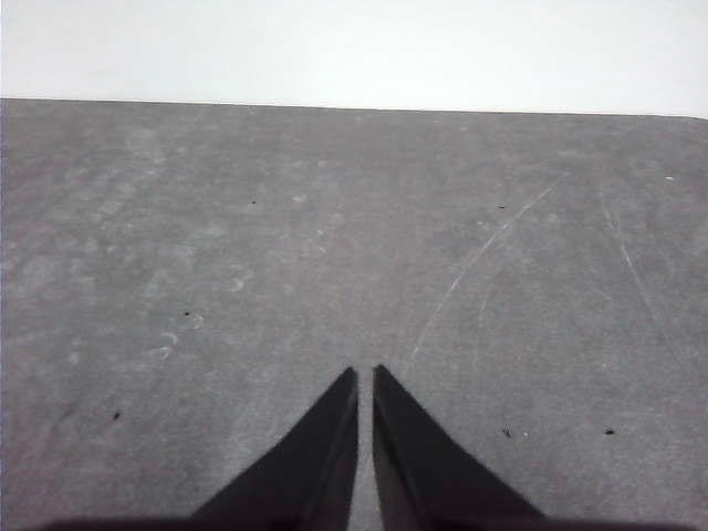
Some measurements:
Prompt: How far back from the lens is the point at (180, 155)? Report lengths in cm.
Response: Roughly 53.7 centimeters.

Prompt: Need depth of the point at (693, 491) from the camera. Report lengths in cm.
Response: Maybe 23.0 centimeters.

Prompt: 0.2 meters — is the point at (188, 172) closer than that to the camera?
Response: no

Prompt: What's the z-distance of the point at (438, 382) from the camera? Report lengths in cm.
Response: Around 28.1 centimeters.

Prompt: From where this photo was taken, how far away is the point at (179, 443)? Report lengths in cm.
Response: Roughly 24.1 centimeters from the viewpoint.

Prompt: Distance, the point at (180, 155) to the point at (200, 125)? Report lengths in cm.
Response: Around 9.8 centimeters.

